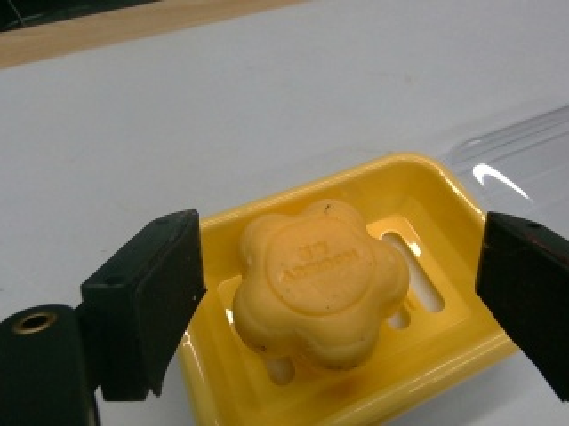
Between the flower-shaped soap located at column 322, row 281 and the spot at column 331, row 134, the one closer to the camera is the flower-shaped soap located at column 322, row 281.
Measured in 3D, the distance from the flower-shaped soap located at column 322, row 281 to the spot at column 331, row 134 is five inches.
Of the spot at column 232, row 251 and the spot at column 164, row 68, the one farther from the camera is the spot at column 164, row 68.
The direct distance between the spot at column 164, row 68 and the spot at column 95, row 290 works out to ten inches.
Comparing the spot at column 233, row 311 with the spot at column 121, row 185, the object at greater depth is the spot at column 121, row 185.
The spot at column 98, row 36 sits thirteen inches from the camera.
